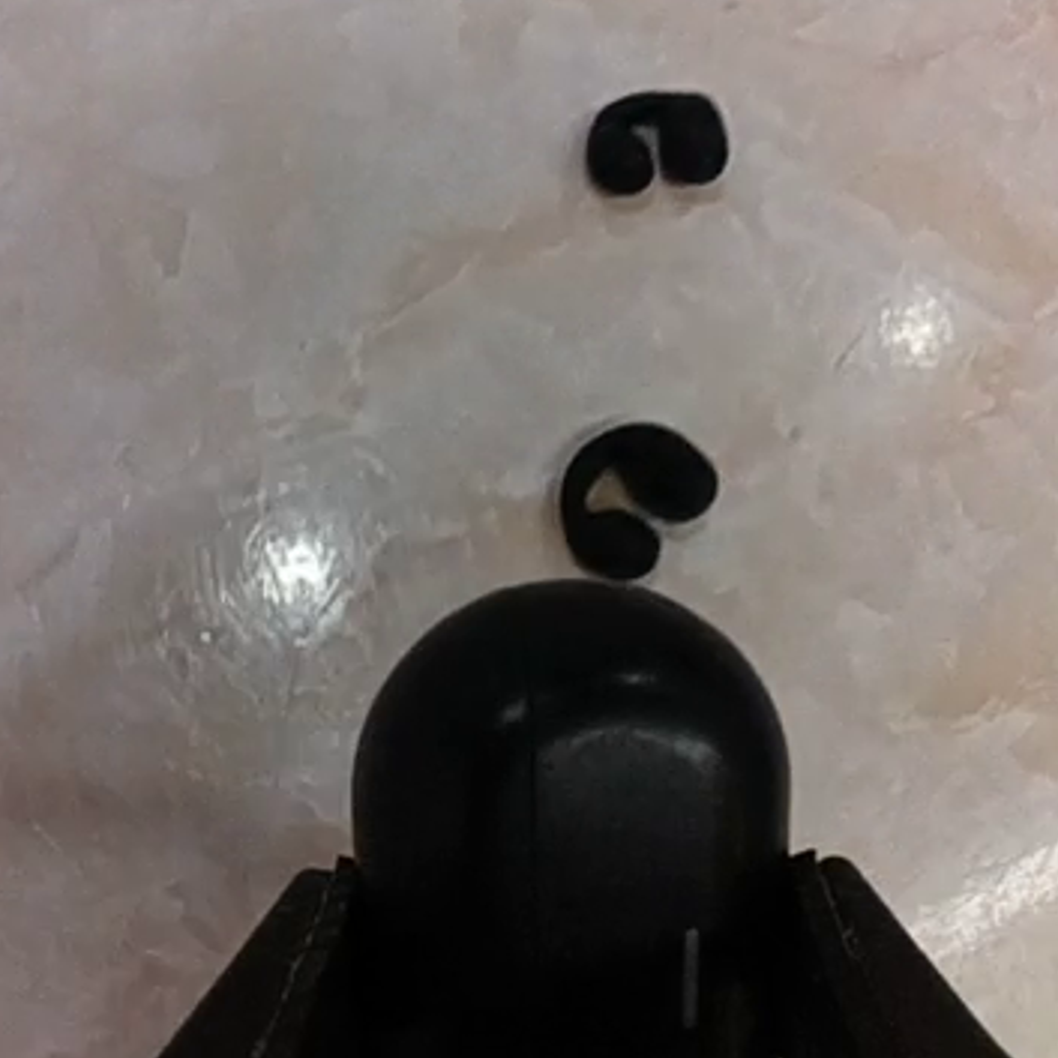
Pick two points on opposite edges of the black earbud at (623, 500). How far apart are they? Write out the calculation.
Physical size ≈ 2.6 cm
Endpoints: (574, 556), (681, 438)
Size in the image = √((681 − 574)² + (556 − 438)²) = 159 px
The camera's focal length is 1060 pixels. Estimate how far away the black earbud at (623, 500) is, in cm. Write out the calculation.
Distance from the camera = focal length × physical size / size in the image = 1060 × 2.6 / 159 = 17.3 cm
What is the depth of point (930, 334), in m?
0.196
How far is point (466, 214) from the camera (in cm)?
19.3
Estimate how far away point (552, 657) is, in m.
0.085
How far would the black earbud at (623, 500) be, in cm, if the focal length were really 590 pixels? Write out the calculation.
Distance from the camera = focal length × physical size / size in the image = 590 × 2.6 / 159 = 9.6 cm
